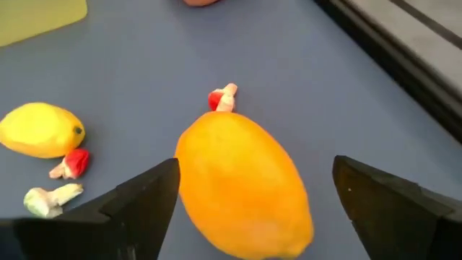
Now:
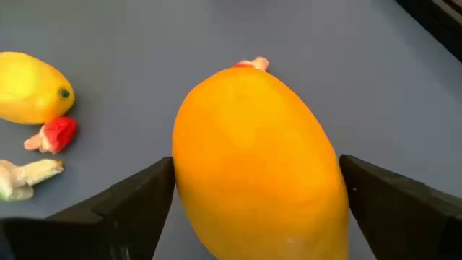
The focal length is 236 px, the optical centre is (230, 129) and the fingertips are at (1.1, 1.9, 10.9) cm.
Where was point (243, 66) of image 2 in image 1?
[218, 105]
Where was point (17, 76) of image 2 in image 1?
[41, 122]
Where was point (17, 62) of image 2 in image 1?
[39, 111]
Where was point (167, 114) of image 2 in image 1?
[164, 142]
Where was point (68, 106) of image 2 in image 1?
[81, 139]
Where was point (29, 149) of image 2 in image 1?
[54, 177]
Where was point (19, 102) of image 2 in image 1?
[43, 142]
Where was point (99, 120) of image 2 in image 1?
[107, 148]
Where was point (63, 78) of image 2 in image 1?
[75, 118]
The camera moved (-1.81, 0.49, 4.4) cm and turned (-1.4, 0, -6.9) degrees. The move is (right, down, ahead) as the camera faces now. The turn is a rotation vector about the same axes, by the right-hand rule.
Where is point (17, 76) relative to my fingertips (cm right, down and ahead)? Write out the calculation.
In image 1: (41, 122)
Lens distortion: small
Corrected for the turn = (41, 122) rotated by (1.4, 0, 6.9) degrees = (43, 94)
Shift in x = 43 - 17 = 26 px
Pixels from centre = 43 - 230 = -187 px
Depth = (focal length * move right - pixels from centre * move ahead) / shift = (236 * (-1.81) - (-187) * 4.4) / 26 = (-427.16 - (-822.8)) / 26 = 395.64 / 26 = 15.2 cm
Right of the camera: about -13.9 cm
Down from the camera: about -3.4 cm
From the fingertips = (right, down, depth) - fingertips = (-13.9, -3.4, 15.2) - (1.1, 1.9, 10.9) = (-15.0, -5.3, 4.3) cm
Between the fingers? no
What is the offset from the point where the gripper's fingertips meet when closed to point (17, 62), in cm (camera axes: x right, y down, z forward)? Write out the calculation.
In image 1: (39, 111)
Lens distortion: small
Corrected for the turn = (39, 111) rotated by (1.4, 0, 6.9) degrees = (42, 82)
Shift in x = 42 - 17 = 25 px
Pixels from centre = 42 - 230 = -188 px
Depth = (focal length * move right - pixels from centre * move ahead) / shift = (236 * (-1.81) - (-188) * 4.4) / 25 = (-427.16 - (-827.2)) / 25 = 400.04 / 25 = 16.0 cm
Right of the camera: about -14.6 cm
Down from the camera: about -4.6 cm
From the fingertips = (right, down, depth) - fingertips = (-14.6, -4.6, 16.0) - (1.1, 1.9, 10.9) = (-15.7, -6.5, 5.1) cm
Between the fingers? no
